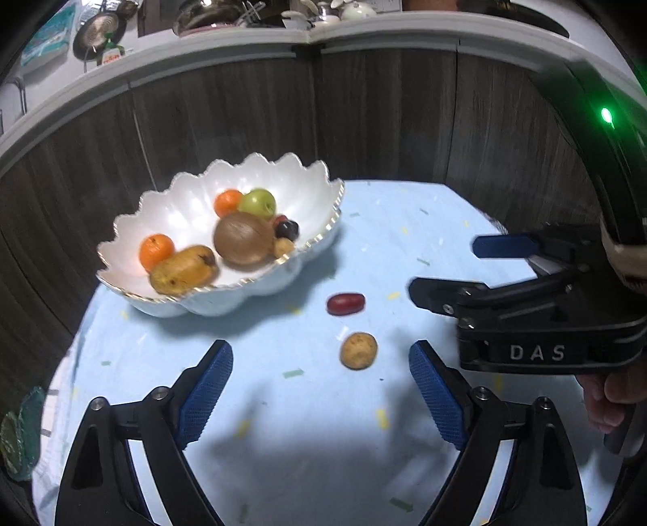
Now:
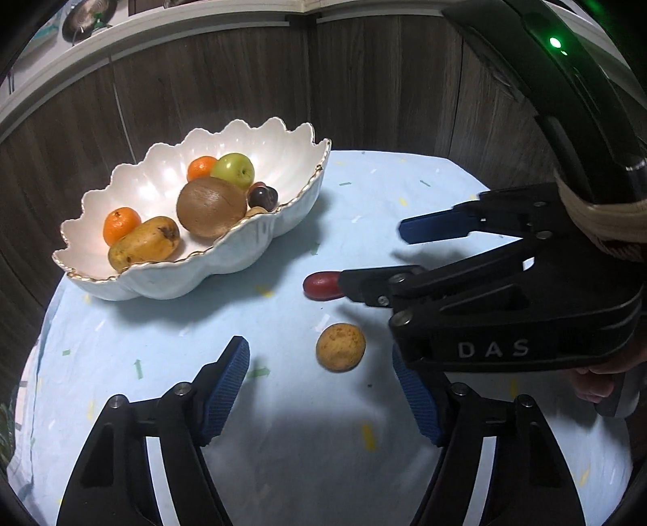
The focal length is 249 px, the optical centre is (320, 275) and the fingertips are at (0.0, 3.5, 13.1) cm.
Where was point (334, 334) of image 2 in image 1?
[354, 339]
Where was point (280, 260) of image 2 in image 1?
[304, 283]
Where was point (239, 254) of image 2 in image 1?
[277, 281]
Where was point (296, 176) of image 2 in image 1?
[313, 210]
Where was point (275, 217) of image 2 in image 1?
[308, 251]
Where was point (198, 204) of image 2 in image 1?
[235, 237]
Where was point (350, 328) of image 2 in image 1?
[366, 335]
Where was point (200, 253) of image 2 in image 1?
[251, 281]
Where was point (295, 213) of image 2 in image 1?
[320, 247]
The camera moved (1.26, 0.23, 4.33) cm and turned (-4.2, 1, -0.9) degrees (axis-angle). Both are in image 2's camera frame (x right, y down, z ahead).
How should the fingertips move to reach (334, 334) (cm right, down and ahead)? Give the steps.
In image 1: (354, 339)
Lens distortion: small
With the camera's turn undone = (354, 339) rotated by (4.2, -1, 0.9) degrees = (348, 320)
Parallax in x = 348 − 334 = 14 px
Pixels from centre = 348 − 320 = 28 px
Depth = (focal length × move right − pixels from centre × move ahead) / parallax = (249 × 1.26 − 28 × 4.33) / 14 = (313.74 − 121.24) / 14 = 192.5 / 14 = 13.8 cm
Right of the camera = (x − centre x) × depth / focal length = (334 − 320) × 13.8 / 249 = 0.8 cm
Down from the camera = (y − centre y) × depth / focal length = (334 − 275) × 13.8 / 249 = 3.3 cm
Offset = (right, down, depth) − fingertips = (0.8, 3.3, 13.8) − (0.0, 3.5, 13.1) = (0.8, -0.2, 0.7) cm
Between the fingers? maybe
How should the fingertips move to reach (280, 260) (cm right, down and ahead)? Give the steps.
In image 1: (304, 283)
Lens distortion: small
With the camera's turn undone = (304, 283) rotated by (4.2, -1, 0.9) degrees = (300, 264)
Parallax in x = 300 − 280 = 20 px
Pixels from centre = 300 − 320 = -20 px
Depth = (focal length × move right − pixels from centre × move ahead) / parallax = (249 × 1.26 − (-20) × 4.33) / 20 = (313.74 − (-86.6)) / 20 = 400.34 / 20 = 20.0 cm
Right of the camera = (x − centre x) × depth / focal length = (280 − 320) × 20.0 / 249 = -3.2 cm
Down from the camera = (y − centre y) × depth / focal length = (260 − 275) × 20.0 / 249 = -1.2 cm
Offset = (right, down, depth) − fingertips = (-3.2, -1.2, 20.0) − (0.0, 3.5, 13.1) = (-3.2, -4.7, 6.9) cm
Between the fingers? no
